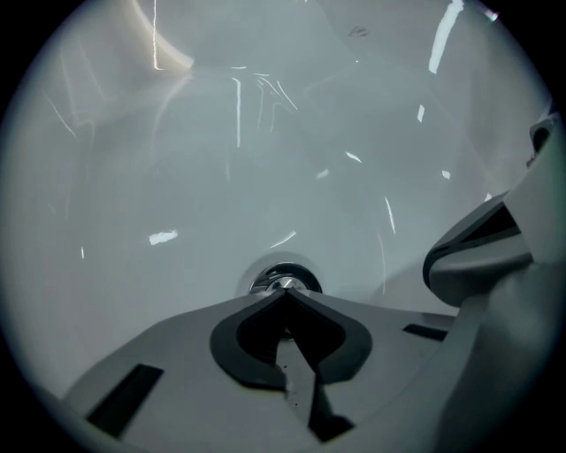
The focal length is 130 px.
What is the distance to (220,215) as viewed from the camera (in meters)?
0.105

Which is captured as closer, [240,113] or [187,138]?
[187,138]

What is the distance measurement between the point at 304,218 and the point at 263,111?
0.617ft

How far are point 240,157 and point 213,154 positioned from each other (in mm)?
29

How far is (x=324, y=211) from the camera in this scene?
138mm

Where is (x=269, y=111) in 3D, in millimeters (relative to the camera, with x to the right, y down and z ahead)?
(-23, -180, 176)

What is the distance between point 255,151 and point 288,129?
0.244 ft

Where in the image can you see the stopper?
(284, 280)

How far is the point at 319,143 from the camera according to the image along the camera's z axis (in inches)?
6.63

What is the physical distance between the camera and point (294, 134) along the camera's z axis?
0.170 m

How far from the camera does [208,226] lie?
0.100 meters

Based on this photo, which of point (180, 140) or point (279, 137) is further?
point (279, 137)

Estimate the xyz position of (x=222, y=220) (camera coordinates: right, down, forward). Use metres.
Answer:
(-0.051, -0.003, 0.104)

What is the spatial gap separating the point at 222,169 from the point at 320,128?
0.159 meters

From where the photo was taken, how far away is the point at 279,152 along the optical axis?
5.93 inches

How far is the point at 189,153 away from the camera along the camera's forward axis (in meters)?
0.115

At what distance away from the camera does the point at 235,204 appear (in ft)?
0.368

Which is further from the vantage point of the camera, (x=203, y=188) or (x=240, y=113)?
(x=240, y=113)
